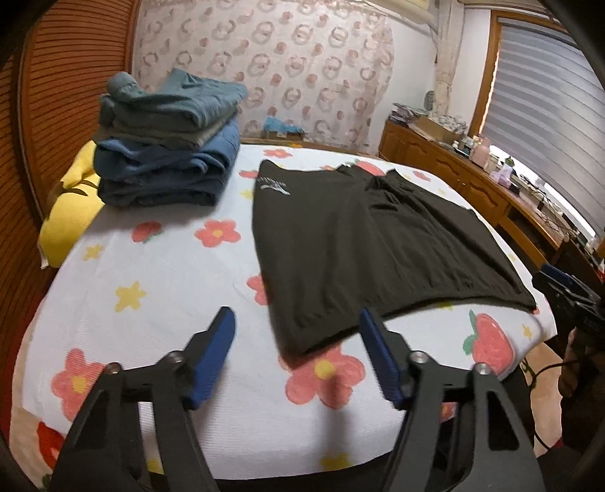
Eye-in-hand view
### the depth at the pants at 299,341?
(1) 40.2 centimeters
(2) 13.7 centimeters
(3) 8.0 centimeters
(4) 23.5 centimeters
(2)

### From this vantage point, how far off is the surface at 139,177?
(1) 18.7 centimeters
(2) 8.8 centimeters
(1)

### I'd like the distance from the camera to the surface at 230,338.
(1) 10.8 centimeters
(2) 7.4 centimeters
(1)

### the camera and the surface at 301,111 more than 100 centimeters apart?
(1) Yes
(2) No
(1)

